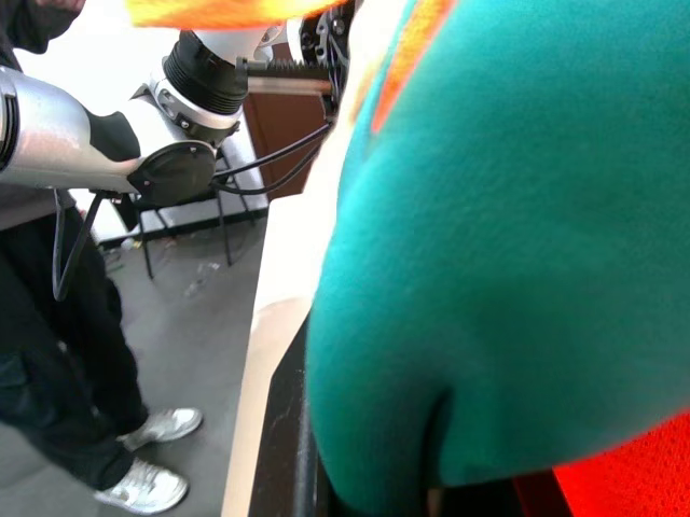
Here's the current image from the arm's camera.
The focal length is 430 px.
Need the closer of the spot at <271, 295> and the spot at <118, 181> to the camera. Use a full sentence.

Out of the spot at <271, 295> and the spot at <118, 181>, closest to the camera is the spot at <118, 181>.

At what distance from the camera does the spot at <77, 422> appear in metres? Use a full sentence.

The spot at <77, 422> lies at roughly 0.899 meters from the camera.

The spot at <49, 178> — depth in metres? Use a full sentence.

The spot at <49, 178> is at a depth of 0.271 meters.

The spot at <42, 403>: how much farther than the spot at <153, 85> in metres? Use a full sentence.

Along the optical axis, the spot at <42, 403> is offset behind the spot at <153, 85> by 0.549 meters.

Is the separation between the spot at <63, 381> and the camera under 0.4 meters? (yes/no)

no

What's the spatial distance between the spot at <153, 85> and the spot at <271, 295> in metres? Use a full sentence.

distance from the spot at <153, 85> to the spot at <271, 295> is roughly 0.225 meters

